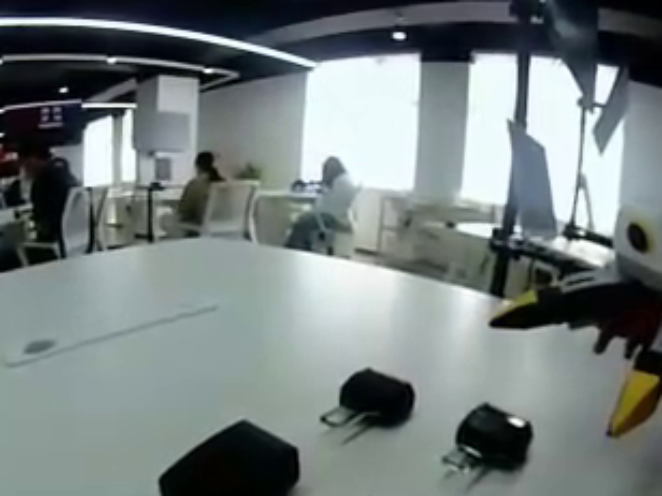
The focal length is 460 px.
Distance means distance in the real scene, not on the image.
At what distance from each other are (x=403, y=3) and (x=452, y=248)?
99.14 inches

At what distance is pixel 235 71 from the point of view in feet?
19.774

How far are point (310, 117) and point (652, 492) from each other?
5646 mm

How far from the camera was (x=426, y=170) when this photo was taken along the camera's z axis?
475.9 centimetres

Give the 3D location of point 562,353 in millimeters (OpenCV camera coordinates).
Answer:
(310, 119, 542)

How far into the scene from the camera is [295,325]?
54.5 centimetres

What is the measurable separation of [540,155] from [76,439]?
1.231m

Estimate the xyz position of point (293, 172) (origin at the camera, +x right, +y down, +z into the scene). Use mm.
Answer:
(-449, -961, 5722)

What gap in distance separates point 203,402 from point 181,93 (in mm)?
6076

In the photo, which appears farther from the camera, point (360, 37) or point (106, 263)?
point (360, 37)

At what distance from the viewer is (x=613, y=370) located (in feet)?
1.649

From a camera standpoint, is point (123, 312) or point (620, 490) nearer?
point (620, 490)

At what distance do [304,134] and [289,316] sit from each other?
17.395 feet

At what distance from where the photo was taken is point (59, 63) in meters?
4.760

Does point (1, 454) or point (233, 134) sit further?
point (233, 134)

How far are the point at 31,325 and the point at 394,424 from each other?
1.514 ft

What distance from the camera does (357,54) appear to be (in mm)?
5087

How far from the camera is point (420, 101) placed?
15.599 feet

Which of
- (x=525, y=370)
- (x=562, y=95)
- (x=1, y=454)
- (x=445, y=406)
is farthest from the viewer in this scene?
(x=562, y=95)

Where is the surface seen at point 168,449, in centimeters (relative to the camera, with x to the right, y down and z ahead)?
(-10.9, 13.3, 27.1)

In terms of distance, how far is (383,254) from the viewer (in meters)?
4.467

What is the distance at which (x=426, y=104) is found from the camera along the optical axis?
184.58 inches

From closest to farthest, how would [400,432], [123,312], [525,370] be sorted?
[400,432] → [525,370] → [123,312]
